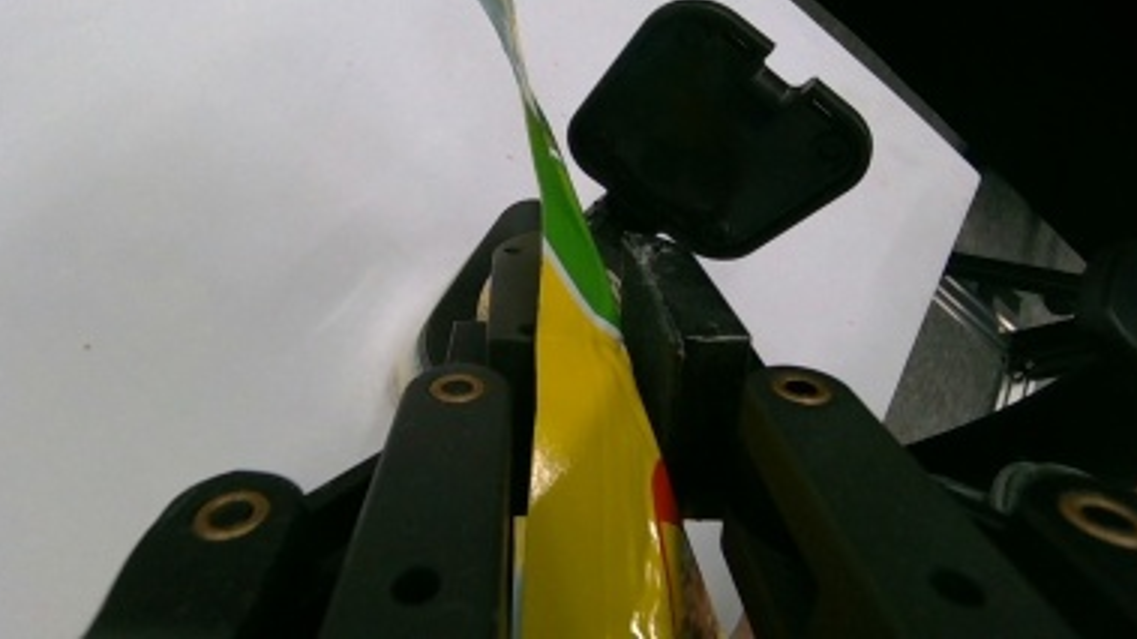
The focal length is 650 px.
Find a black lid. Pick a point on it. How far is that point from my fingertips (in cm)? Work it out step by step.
Where the fingertips would meet: pixel (580, 290), depth ≈ 11.2 cm
Black lid: pixel (718, 151), depth ≈ 19.1 cm
Ahead = object depth - fingertip depth = 19.1 - 11.2 = 7.9 cm
Right of the fingertips ≈ 4.8 cm
Down from the fingertips ≈ -3.9 cm
Distance = sqrt(ahead^2 + right^2 + down^2) = sqrt(7.9^2 + 4.8^2 + (-3.9)^2) = 10.0 cm
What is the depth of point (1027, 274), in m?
1.26
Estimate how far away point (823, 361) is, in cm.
34.7
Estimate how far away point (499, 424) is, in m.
0.07
